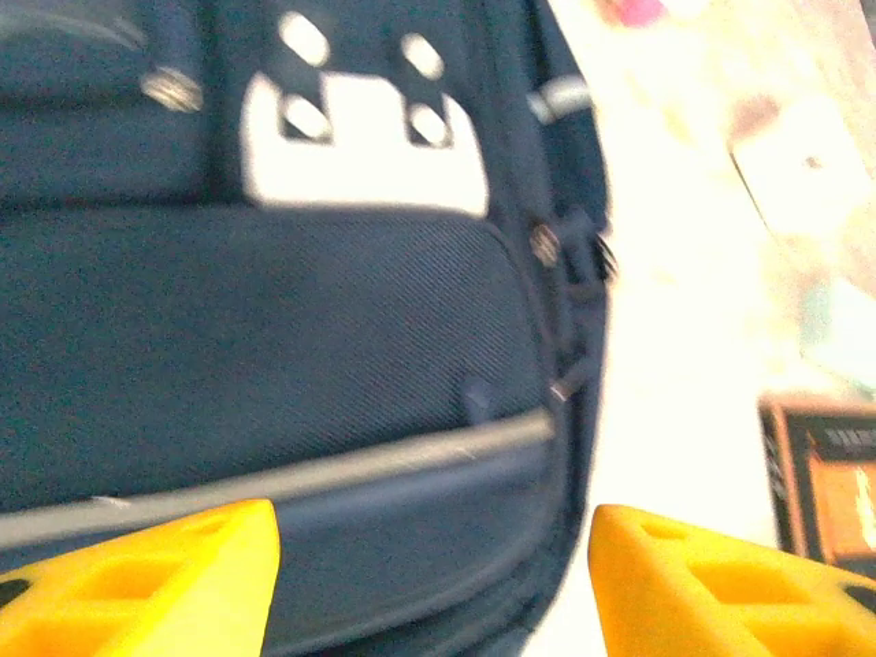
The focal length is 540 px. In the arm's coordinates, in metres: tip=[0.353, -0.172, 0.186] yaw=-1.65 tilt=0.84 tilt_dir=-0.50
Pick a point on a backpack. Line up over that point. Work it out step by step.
Backpack: pixel (305, 259)
Spot straight below the gripper: (300, 509)
Error right in the image ≈ -0.004 m
Error up in the image ≈ 0.098 m
Image right, in the arm's axes = (cos(yaw), sin(yaw)) = (cos(-1.65), sin(-1.65)) = (-0.079, -0.997)
Image up, in the arm's axes = (-sin(yaw), cos(yaw)) = (0.997, -0.079)
Move = error right × image right + error up × image up = -0.004 × (-0.079, -0.997) + 0.098 × (0.997, -0.079) = (0.098, -0.004) m
New position = tip + move = (0.353, -0.172) + (0.098, -0.004) = (0.451, -0.176) m
Distance to move = √(0.098² + (-0.004)²) = 0.098 m
Lined up already (within 0.02 m)? 0.098 ≥ 0.02, so no
